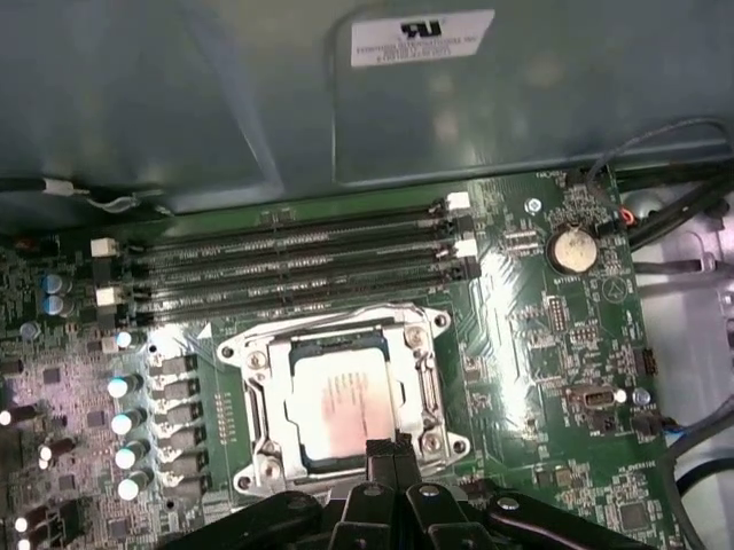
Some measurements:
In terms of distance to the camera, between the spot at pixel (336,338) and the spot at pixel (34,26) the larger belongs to the spot at pixel (336,338).
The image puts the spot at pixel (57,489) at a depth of 19 centimetres.
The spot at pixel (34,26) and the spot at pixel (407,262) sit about 15 centimetres from each other.
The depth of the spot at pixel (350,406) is 19 centimetres.
